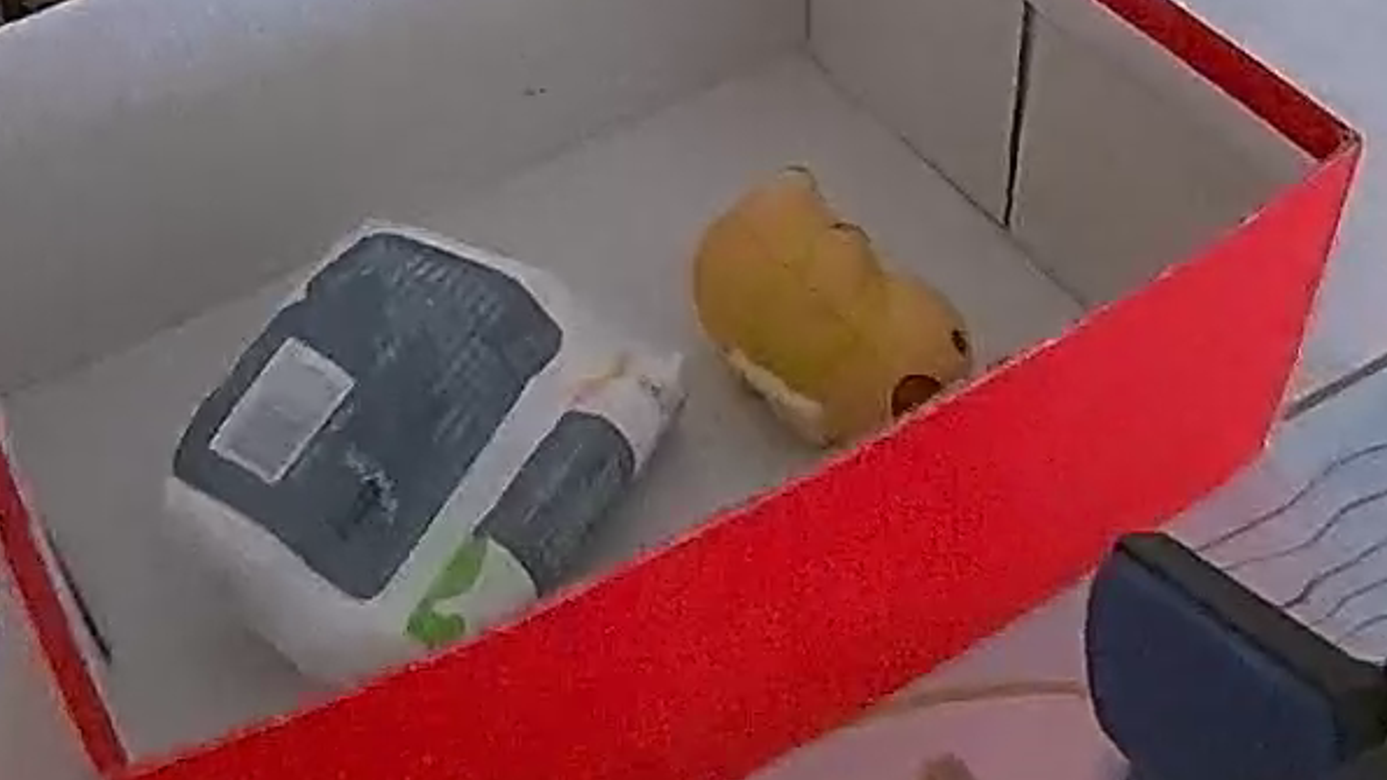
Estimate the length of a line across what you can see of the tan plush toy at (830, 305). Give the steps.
Real span ≈ 4.4 cm
Endpoints: (751, 385), (879, 257)
Span in the image = √((879 - 751)² + (385 - 257)²) = 181 px
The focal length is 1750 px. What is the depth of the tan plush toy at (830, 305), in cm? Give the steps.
Distance = focal length · real span / span in the image = 1750 · 4.4 / 181 = 42.5 cm
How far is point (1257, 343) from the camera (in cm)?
36.4
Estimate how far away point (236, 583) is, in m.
0.370
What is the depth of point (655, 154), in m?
0.519
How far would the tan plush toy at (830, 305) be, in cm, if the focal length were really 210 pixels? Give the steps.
Distance = focal length · real span / span in the image = 210 · 4.4 / 181 = 5.1 cm
